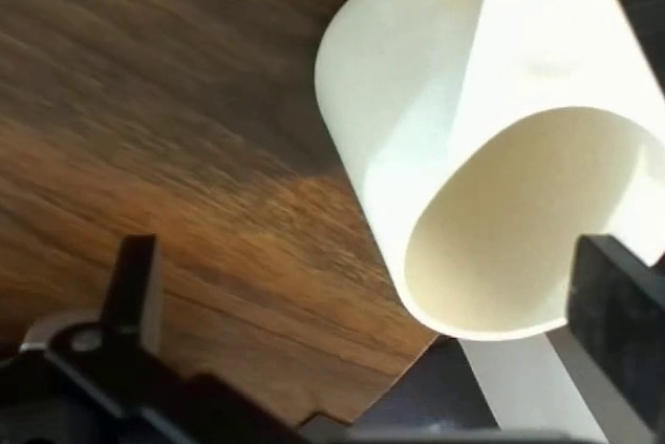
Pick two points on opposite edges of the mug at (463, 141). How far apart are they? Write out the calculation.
True span ≈ 7.8 cm
Endpoints: (353, 189), (649, 63)
Span in the image = √((649 − 353)² + (189 − 63)²) = 322 px
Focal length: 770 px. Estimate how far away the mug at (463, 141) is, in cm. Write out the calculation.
Depth = focal length × true span / span in the image = 770 × 7.8 / 322 = 18.7 cm
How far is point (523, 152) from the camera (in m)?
0.242
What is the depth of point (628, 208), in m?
0.211
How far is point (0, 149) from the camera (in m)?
0.281
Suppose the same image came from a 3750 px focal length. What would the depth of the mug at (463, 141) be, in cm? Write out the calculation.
Depth = focal length × true span / span in the image = 3750 × 7.8 / 322 = 90.8 cm
